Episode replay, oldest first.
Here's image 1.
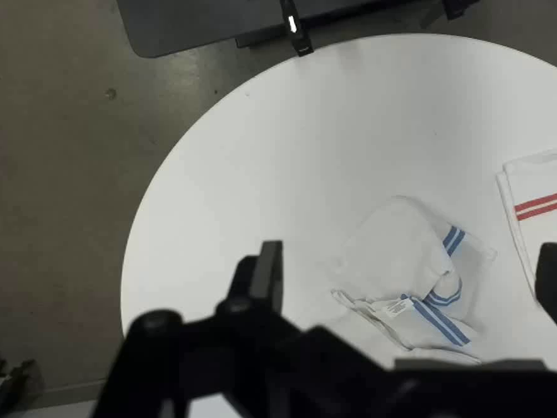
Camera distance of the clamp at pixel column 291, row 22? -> ~1.9 ft
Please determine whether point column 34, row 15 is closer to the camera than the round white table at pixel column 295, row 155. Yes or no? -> No
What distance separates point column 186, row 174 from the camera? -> ~2.4 ft
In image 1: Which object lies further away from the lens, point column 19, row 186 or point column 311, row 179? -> Point column 19, row 186
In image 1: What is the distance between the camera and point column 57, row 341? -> ~6.4 ft
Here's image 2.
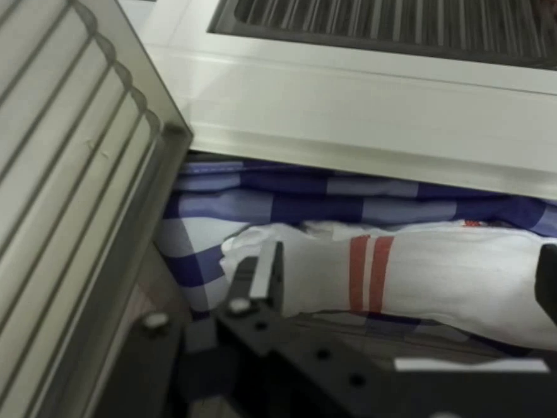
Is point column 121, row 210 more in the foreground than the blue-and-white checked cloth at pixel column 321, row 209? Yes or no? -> Yes
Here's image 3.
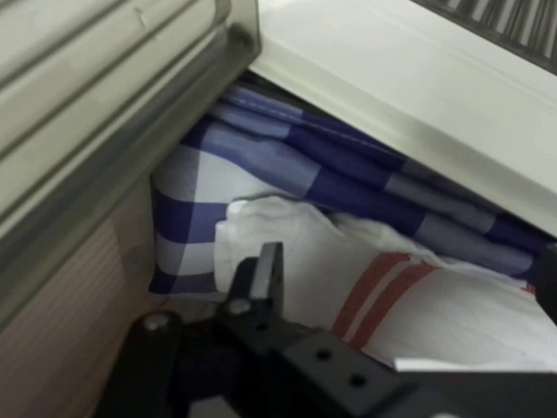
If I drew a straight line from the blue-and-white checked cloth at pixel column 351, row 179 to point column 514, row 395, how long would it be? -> ~0.4 ft
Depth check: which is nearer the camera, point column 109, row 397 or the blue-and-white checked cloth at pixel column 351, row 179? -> Point column 109, row 397
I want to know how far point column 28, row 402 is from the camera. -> ~0.9 ft
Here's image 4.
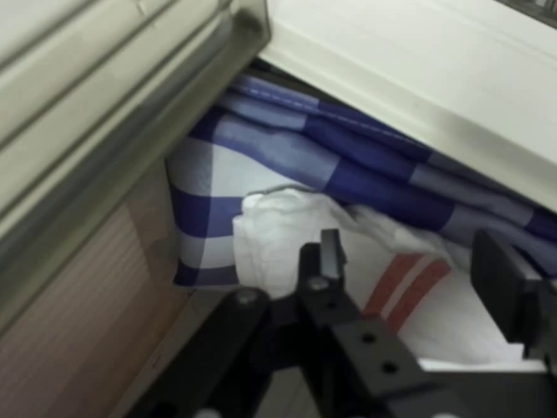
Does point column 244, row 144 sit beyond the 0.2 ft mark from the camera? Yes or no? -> Yes
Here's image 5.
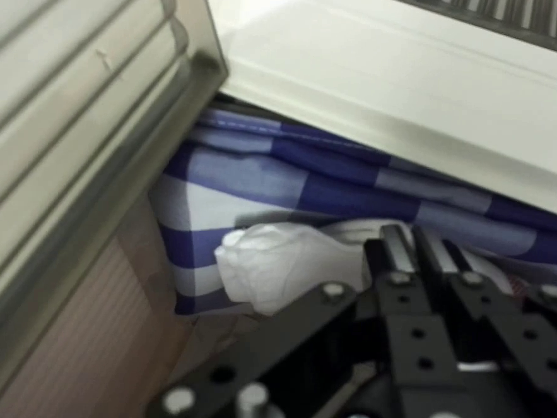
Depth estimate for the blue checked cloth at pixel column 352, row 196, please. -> ~0.6 ft
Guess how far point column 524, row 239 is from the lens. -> ~0.5 ft
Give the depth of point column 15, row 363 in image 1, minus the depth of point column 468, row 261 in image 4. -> 6.1 ft
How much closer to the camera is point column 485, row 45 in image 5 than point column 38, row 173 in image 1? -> 5.2 ft
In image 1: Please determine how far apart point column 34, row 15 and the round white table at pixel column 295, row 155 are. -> ~4.4 ft
